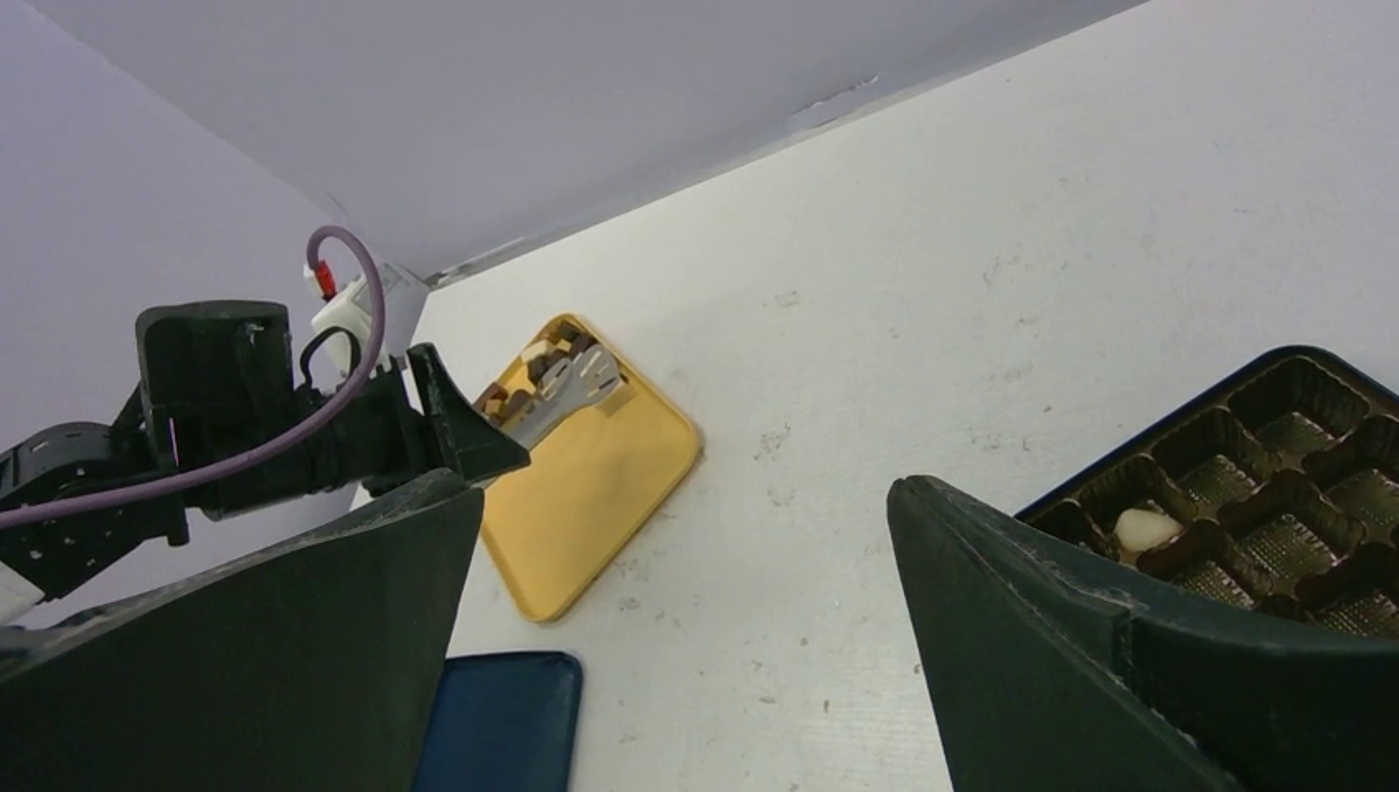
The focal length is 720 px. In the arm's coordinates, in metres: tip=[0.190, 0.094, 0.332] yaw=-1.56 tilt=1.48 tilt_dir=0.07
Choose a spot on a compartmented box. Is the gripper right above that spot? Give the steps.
Compartmented box: pixel (1266, 466)
Where the gripper would land: (1023, 719)
Error right in the picture: about 0.150 m
Error up in the picture: about 0.104 m
Picture right, in the arm's axes = (cos(yaw), sin(yaw)) = (cos(-1.56), sin(-1.56)) = (0.011, -1.000)
Picture up, in the arm's axes = (-sin(yaw), cos(yaw)) = (1.000, 0.011)
Move = error right * picture right + error up * picture up = 0.150 * (0.011, -1.000) + 0.104 * (1.000, 0.011) = (0.106, -0.149) m
New position = tip + move = (0.190, 0.094) + (0.106, -0.149) = (0.296, -0.055) m
Length of the move = sqrt(0.106^2 + (-0.149)^2) = 0.183 m
Lined up (within 0.02 m)? 0.183 >= 0.02, so no
